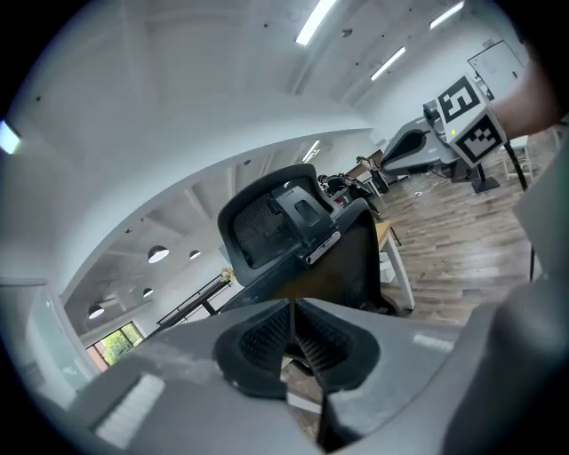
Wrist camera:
distance from camera to the point at (364, 243) ... 387 mm
farther of the point at (230, 245) and the point at (219, 323) ... the point at (230, 245)
true distance the point at (292, 170) to the point at (364, 243) ... 310 mm
the point at (312, 345) distance from the point at (285, 173) ... 321 mm
depth to the point at (312, 345) ... 83 mm
measured distance the point at (219, 323) to the point at (230, 245) ... 244 mm
sensor-to-point at (276, 242) distance ... 307 mm
